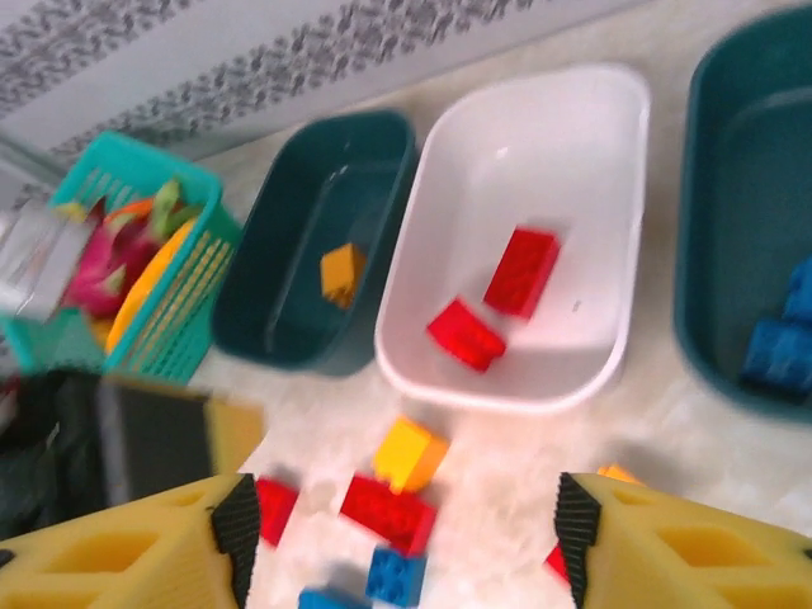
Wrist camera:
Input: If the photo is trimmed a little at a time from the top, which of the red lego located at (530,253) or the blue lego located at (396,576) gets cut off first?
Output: the red lego
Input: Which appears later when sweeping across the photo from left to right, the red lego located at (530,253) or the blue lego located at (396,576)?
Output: the red lego
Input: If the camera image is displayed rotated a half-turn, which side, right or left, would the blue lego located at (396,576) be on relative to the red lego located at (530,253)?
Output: right
